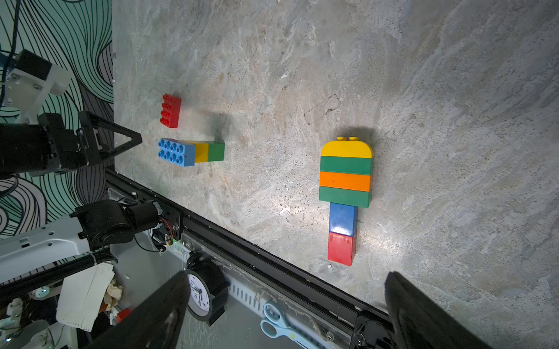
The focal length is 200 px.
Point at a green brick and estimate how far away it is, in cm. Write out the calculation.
Position in the image: (344, 197)
Opposite edges: (319, 194), (370, 200)
Span in the image = √((370 - 319)² + (200 - 194)²) = 51 px
Actual span ≈ 6.3 cm
Depth = focal length × actual span / span in the image = 200 × 6.3 / 51 = 24.7 cm
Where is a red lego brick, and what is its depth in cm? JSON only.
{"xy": [171, 102], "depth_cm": 42.3}
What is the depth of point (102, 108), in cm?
61.0
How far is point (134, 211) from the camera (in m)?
0.46
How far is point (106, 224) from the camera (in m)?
0.39
